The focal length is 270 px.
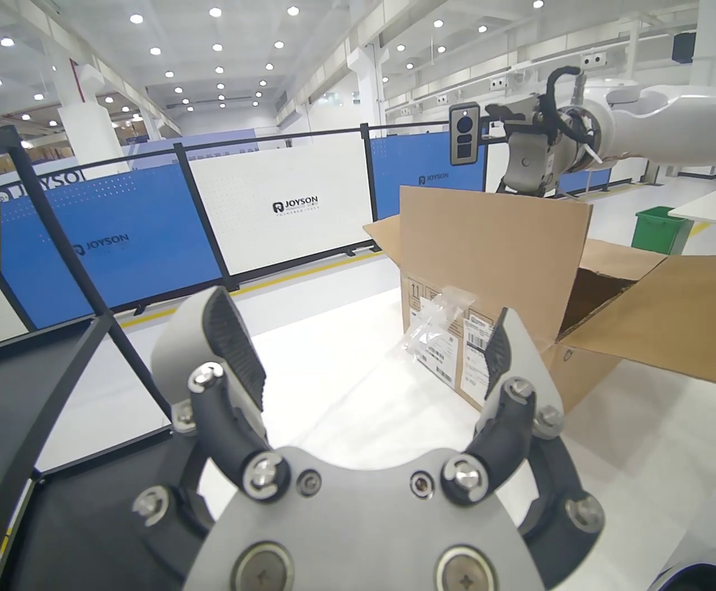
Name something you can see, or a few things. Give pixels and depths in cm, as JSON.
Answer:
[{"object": "green bin", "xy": [653, 228], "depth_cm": 143.8}]

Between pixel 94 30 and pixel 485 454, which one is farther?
pixel 94 30

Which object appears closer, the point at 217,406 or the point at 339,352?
the point at 217,406

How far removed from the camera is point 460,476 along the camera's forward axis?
54 millimetres

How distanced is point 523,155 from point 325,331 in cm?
43.7

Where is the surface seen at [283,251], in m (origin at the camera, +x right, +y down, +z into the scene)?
(-0.764, -0.419, 2.540)

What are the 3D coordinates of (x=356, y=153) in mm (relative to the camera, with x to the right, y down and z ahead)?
(-78, -1301, 2434)

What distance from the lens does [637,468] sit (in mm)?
262

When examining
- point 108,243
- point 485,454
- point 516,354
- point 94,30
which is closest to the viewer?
point 485,454

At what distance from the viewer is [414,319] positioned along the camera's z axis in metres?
0.419

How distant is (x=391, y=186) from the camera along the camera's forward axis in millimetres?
2656

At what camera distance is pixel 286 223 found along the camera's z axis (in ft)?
8.032

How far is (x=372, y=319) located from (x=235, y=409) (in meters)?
0.507

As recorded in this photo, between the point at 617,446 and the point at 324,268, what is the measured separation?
8.083 feet

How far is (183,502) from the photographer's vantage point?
0.063m

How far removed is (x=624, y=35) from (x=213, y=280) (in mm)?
7011

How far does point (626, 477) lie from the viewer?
25.7 centimetres

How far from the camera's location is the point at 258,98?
22.823 feet
